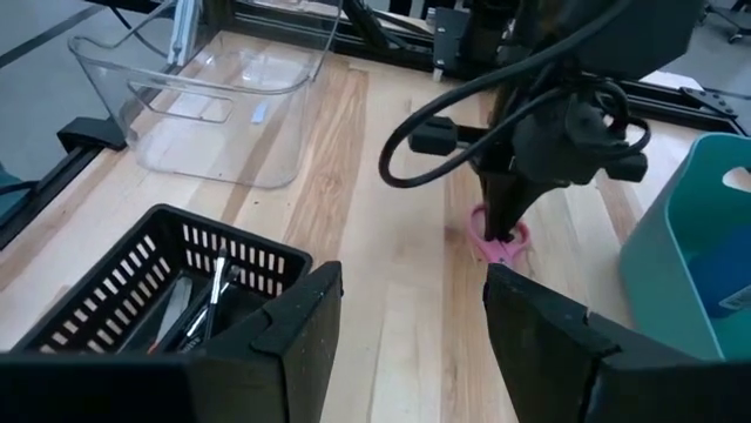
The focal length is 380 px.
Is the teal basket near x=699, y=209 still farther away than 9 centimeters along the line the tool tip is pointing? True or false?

true

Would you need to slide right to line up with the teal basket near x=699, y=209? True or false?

true

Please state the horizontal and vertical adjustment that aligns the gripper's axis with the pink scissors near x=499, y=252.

right by 0.10 meters and down by 0.09 meters

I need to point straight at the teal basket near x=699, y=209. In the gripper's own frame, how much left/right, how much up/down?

right by 0.27 meters and down by 0.06 meters

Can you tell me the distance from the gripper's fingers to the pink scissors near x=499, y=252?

0.25 meters

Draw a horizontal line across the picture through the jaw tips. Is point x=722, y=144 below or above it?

above

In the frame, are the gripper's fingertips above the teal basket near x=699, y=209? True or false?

false

